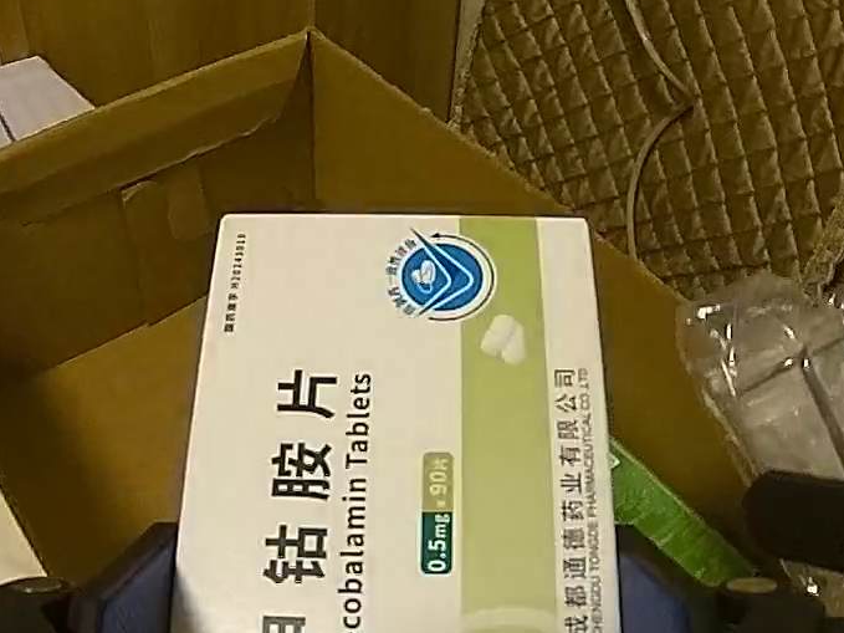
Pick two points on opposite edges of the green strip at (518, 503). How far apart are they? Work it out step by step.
Physical size ≈ 1.4 cm
Opposite edges: (460, 504), (553, 503)
Size in pixels = √((553 − 460)² + (504 − 503)²) = 93 px
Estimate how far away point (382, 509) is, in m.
0.142
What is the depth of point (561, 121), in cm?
82.2
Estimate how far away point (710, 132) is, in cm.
70.7
